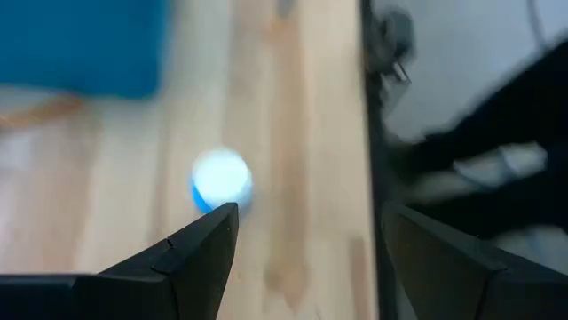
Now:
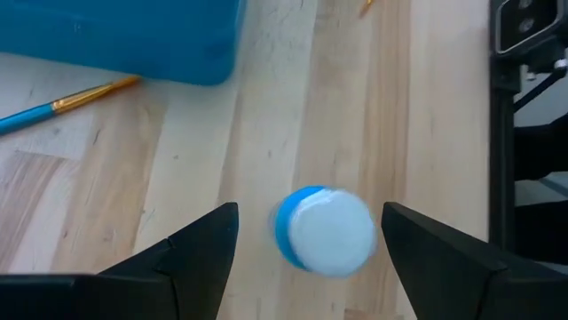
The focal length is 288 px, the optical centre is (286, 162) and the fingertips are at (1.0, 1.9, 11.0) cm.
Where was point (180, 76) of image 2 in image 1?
[114, 93]
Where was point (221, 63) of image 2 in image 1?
[149, 79]
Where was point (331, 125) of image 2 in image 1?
[245, 127]
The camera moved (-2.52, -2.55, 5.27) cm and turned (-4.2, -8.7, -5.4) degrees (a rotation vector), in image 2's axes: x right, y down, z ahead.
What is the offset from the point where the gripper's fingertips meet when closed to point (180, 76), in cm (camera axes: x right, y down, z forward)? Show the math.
Match in image 1: (114, 93)
Lens distortion: small, but there's too little parallax to triangulate reliably
Depth ≈ 18.5 cm
Right of the camera = (x - centre x) * depth / focal length = (180 - 286) * 18.5 / 288 = -6.8 cm
Down from the camera = (y - centre y) * depth / focal length = (76 - 162) * 18.5 / 288 = -5.5 cm
Offset = (right, down, depth) - fingertips = (-6.8, -5.5, 18.5) - (1.0, 1.9, 11.0) = (-7.8, -7.4, 7.5) cm
Would closing now pinch that exact spot? no
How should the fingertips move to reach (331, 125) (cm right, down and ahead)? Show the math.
Match in image 1: (245, 127)
Lens distortion: small
With the camera's turn undone = (245, 127) rotated by (4.2, 8.7, 5.4) degrees = (293, 104)
Parallax in x = 293 - 331 = -38 px
Pixels from centre = 293 - 286 = 7 px
Depth = (focal length * move right - pixels from centre * move ahead) / parallax = (288 * (-2.52) - 7 * 5.27) / (-38) = (-725.76 - 36.89) / (-38) = -762.65 / (-38) = 20.1 cm
Right of the camera = (x - centre x) * depth / focal length = (331 - 286) * 20.1 / 288 = 3.1 cm
Down from the camera = (y - centre y) * depth / focal length = (125 - 162) * 20.1 / 288 = -2.6 cm
Offset = (right, down, depth) - fingertips = (3.1, -2.6, 20.1) - (1.0, 1.9, 11.0) = (2.1, -4.5, 9.1) cm
Would closing now pinch that exact spot? no
